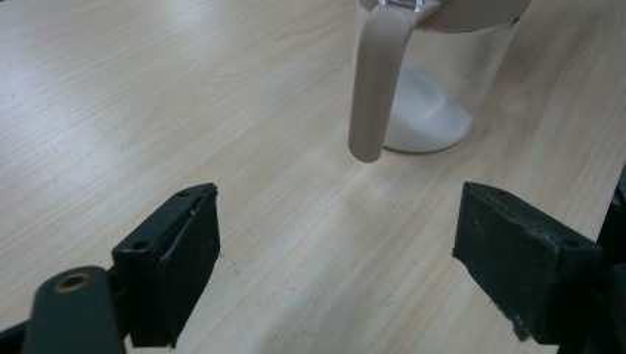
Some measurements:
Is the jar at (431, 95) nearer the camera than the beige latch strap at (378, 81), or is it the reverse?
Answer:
The beige latch strap.
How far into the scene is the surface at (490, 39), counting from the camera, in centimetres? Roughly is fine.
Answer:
Roughly 14 centimetres.
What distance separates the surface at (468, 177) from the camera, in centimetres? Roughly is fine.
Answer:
Roughly 18 centimetres.
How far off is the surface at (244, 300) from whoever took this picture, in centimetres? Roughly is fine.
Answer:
Roughly 14 centimetres.
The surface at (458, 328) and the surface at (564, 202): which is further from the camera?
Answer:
The surface at (564, 202).
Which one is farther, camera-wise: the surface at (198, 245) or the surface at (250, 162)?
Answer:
The surface at (250, 162).
